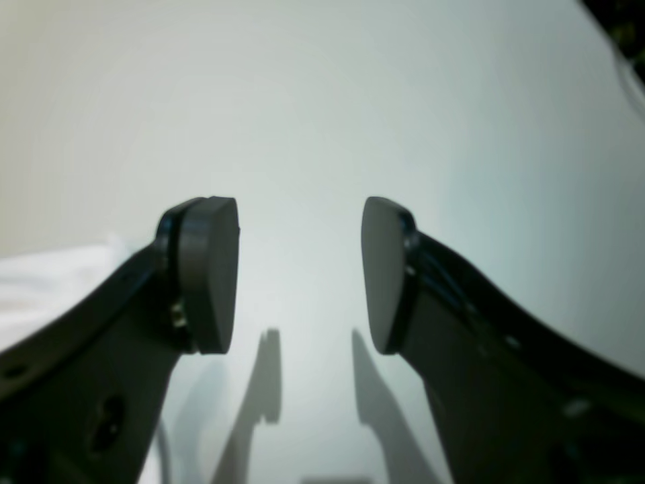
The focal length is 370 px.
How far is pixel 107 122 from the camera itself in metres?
0.27

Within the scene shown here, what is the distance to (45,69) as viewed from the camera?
0.951ft

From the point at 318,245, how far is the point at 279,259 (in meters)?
0.03

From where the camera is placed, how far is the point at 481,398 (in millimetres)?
63

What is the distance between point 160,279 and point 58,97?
28.8 cm

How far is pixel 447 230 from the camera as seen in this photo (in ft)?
0.82

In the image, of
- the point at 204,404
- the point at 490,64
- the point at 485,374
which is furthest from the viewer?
the point at 490,64

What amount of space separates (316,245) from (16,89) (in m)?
0.27

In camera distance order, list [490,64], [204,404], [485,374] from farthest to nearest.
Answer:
[490,64]
[204,404]
[485,374]

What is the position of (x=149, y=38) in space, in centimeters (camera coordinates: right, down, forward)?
(-14.4, -16.9, 30.3)

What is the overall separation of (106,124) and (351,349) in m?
0.24

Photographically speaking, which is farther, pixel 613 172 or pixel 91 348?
pixel 613 172

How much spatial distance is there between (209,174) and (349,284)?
0.12 m

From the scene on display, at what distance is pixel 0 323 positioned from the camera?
8.65 inches

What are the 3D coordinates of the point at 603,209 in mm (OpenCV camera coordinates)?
(201, -23, 263)

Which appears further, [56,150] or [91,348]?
[56,150]

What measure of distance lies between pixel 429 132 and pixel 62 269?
0.27 metres

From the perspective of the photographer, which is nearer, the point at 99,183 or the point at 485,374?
the point at 485,374

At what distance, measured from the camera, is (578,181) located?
0.27 metres

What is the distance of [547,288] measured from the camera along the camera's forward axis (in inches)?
9.39

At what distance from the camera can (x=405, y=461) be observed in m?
0.21

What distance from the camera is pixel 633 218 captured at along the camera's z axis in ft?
0.86

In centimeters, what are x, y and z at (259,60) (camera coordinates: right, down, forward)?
(-5.2, -14.8, 29.9)
